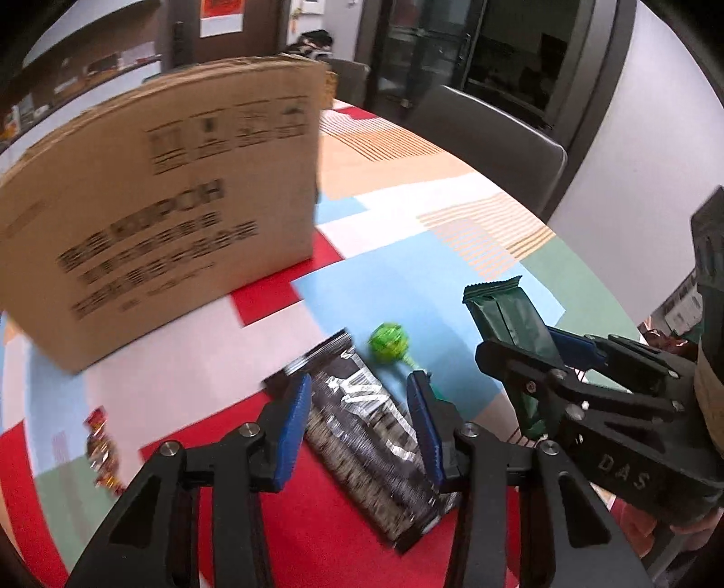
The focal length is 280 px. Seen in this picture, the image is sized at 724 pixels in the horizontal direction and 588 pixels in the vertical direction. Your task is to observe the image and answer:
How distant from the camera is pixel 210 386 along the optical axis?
0.15 meters

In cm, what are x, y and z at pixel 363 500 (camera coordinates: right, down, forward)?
(0.2, 9.7, 11.6)

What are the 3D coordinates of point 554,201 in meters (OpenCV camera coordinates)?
(0.797, -0.435, 0.867)

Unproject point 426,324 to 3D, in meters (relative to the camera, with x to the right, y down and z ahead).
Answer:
(0.050, 0.012, 0.201)

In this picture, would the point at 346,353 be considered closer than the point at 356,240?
Yes

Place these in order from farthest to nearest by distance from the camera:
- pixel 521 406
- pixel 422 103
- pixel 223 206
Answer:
pixel 422 103 > pixel 223 206 > pixel 521 406

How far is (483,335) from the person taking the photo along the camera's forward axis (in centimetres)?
13.5

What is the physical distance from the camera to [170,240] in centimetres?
12.5

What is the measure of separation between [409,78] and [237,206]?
1749 mm

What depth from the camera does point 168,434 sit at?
0.13m

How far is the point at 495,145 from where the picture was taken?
437 mm

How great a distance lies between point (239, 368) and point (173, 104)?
0.15 meters

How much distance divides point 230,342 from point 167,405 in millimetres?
62

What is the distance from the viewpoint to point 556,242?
31.2 cm

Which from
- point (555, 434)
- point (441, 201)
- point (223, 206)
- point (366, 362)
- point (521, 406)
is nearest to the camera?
point (555, 434)

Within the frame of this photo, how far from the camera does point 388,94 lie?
144.2 centimetres

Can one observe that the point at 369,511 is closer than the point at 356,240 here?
Yes

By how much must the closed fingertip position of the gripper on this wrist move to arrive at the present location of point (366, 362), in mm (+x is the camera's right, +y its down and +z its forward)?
(5, -3, 32)

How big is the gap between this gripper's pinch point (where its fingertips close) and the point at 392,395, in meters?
0.03

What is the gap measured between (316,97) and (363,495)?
20.5cm

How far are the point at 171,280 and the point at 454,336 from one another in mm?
199

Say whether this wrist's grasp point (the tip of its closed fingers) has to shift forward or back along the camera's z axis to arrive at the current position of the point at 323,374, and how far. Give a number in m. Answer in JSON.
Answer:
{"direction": "forward", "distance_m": 0.024}

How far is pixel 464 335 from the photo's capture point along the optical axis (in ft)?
0.65

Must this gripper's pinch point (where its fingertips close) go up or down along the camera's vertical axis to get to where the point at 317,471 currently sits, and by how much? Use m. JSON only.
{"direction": "down", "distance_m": 0.055}

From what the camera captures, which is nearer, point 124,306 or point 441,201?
point 124,306

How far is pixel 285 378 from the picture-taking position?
15.3 cm

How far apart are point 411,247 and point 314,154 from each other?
13.4 cm
